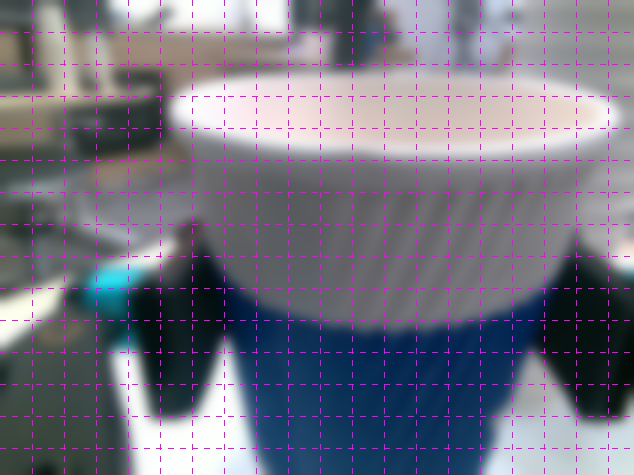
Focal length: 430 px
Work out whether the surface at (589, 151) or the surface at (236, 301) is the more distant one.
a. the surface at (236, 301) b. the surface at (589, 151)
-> a
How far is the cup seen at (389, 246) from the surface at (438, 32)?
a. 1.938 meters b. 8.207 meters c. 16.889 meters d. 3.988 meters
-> d
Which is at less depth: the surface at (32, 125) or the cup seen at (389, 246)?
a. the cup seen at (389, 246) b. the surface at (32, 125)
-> a
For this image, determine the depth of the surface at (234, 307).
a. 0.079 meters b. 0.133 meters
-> a
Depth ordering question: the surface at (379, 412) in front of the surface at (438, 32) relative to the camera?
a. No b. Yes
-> b
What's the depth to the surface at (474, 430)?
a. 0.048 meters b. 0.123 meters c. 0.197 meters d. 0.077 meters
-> d
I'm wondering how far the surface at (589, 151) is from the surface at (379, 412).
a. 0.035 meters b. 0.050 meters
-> b
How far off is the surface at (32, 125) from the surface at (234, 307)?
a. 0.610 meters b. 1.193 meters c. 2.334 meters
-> c
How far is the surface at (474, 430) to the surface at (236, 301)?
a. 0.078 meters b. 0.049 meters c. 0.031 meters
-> b
